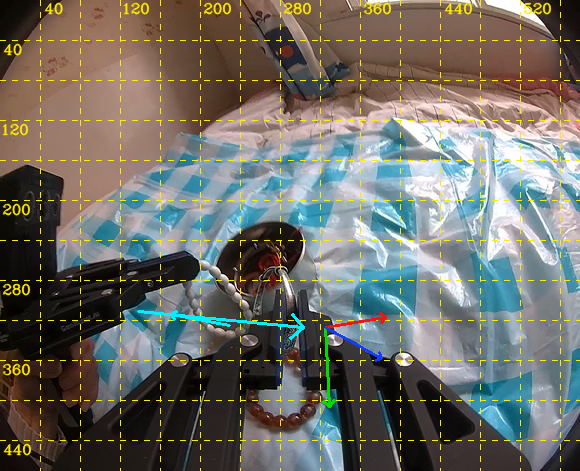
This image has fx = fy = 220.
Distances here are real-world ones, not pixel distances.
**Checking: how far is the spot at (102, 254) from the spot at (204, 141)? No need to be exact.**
About 431 mm apart.

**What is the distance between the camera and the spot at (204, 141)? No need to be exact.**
Close to 579 mm.

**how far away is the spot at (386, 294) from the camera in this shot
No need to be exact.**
I'd say 177 mm.

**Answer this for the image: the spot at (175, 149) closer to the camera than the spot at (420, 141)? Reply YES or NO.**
NO

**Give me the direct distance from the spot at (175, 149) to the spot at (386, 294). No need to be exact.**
I get 673 mm.

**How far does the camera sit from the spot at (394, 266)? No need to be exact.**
Roughly 198 mm from the viewpoint.

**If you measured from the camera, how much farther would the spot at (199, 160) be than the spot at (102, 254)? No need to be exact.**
242 mm farther.

